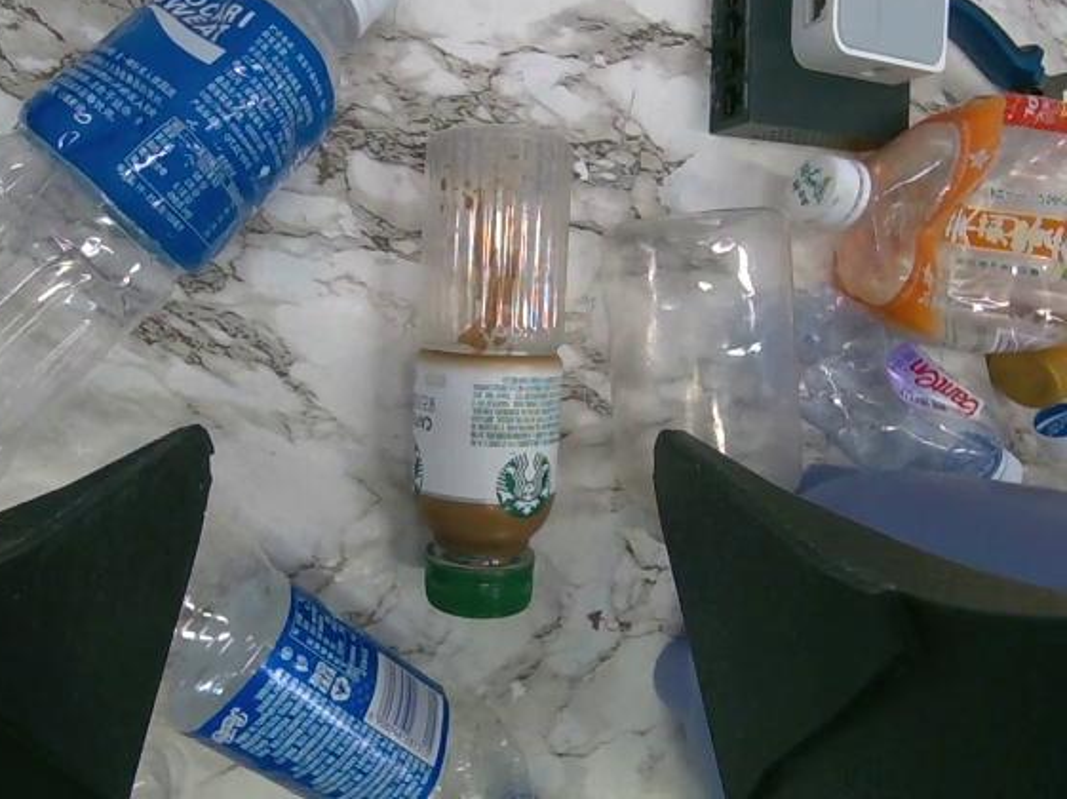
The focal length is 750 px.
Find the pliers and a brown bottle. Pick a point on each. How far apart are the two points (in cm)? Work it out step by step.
Pliers: pixel (1014, 65), depth ≈ 39.3 cm
Brown bottle: pixel (485, 404), depth ≈ 24.9 cm
Gap in the image plane ≈ 33.3 cm
Depth gap = 39.3 - 24.9 = 14.4 cm
Straight-line distance = √(gap in the image plane² + depth gap²) = √(33.3² + 14.4²) = 36.3 cm
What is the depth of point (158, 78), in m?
0.19
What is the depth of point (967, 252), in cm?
35.4
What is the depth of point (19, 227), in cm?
22.1
